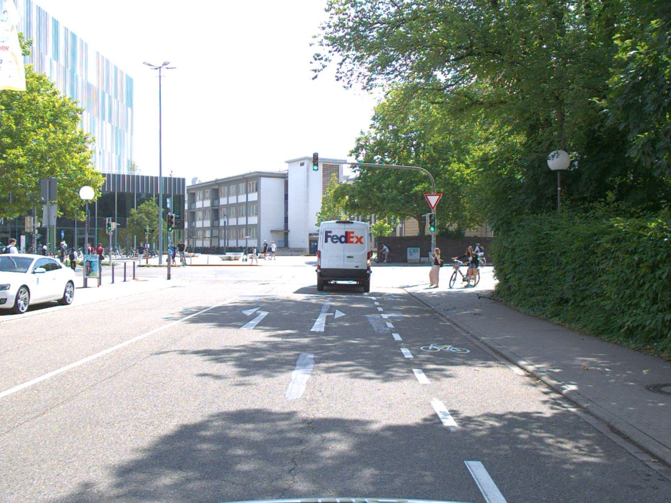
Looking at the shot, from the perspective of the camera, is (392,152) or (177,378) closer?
(177,378)

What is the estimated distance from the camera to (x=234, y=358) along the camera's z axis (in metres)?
9.54

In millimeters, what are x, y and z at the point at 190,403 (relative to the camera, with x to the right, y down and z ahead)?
(-1433, 1425, 6652)

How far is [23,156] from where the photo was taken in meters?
30.0

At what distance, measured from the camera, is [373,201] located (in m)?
64.8

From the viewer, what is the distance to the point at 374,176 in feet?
207

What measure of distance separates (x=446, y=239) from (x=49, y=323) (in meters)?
52.4

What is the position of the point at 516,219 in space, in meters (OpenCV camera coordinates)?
(5.29, -0.90, 20.02)

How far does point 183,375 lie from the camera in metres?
8.17

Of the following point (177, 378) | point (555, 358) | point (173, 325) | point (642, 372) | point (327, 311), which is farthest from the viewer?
point (327, 311)

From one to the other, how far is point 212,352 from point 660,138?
7.37 metres

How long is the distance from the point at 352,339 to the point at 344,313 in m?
4.98

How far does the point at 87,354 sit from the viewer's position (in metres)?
9.88

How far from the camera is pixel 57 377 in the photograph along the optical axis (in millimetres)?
8103

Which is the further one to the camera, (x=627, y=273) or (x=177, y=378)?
(x=627, y=273)

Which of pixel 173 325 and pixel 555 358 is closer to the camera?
pixel 555 358

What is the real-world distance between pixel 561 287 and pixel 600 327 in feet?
7.04

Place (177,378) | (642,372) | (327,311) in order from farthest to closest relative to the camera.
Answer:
(327,311) > (642,372) > (177,378)

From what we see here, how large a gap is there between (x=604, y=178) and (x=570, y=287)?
229 inches

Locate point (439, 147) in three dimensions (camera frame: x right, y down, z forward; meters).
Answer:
(9.51, -9.11, 62.27)

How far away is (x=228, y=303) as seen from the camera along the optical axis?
19189 mm

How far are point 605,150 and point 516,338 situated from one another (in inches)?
428

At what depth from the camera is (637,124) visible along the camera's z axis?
10.4 metres
